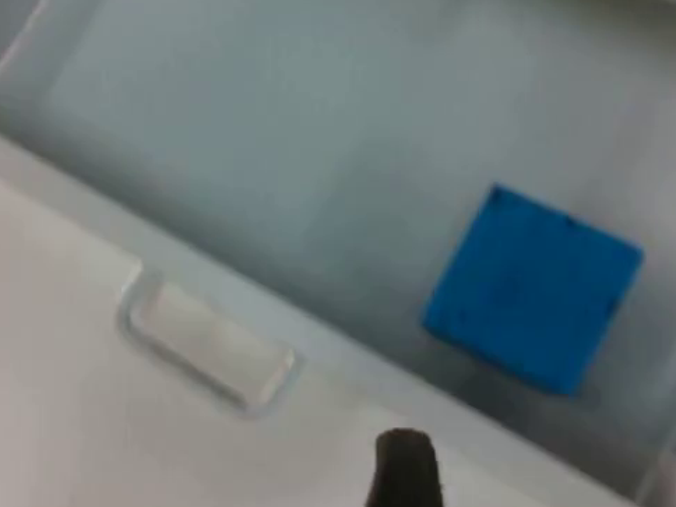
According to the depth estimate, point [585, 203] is 33.1 centimeters from the camera.
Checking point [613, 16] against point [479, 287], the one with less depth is point [479, 287].
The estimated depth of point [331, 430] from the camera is 31.2 centimeters.
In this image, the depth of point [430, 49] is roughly 35.4 centimeters.
